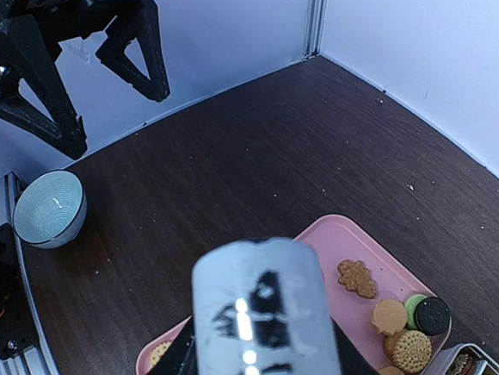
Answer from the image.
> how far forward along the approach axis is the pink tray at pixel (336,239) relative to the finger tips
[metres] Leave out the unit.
0.216
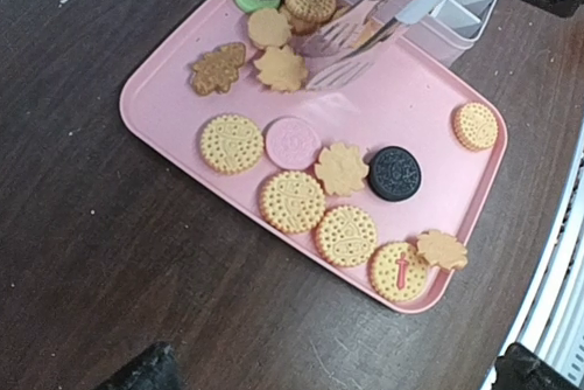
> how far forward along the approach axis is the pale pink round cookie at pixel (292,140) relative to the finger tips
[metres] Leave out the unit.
0.226
